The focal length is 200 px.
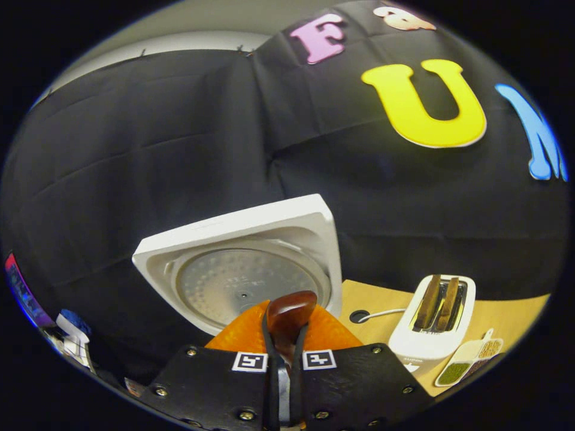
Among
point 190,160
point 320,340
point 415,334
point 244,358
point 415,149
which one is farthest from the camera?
point 190,160

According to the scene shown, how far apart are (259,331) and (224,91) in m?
0.903

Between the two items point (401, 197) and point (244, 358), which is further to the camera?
point (401, 197)

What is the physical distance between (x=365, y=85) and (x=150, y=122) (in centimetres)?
75.4

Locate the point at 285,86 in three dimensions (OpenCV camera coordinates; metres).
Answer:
(-0.003, -0.517, 0.532)

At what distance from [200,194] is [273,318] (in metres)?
0.677

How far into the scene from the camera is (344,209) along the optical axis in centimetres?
57.5

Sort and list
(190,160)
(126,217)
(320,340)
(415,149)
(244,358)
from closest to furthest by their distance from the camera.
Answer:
(244,358)
(320,340)
(415,149)
(126,217)
(190,160)

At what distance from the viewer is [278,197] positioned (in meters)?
0.685

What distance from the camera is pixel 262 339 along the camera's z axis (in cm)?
8.0

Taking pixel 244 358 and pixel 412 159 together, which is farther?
pixel 412 159

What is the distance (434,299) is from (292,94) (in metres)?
0.732

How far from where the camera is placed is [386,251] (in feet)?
1.767

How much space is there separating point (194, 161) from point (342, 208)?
559mm

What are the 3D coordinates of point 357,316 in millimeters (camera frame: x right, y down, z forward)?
(187, 300, 417)

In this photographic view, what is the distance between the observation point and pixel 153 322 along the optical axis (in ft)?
1.467

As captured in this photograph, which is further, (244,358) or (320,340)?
(320,340)

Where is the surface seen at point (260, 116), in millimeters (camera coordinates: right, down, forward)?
(-95, -414, 615)

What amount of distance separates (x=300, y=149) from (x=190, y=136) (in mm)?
423

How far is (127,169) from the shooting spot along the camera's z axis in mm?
487

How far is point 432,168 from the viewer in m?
0.359

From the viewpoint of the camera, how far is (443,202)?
368 millimetres

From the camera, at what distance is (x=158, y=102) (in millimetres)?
497
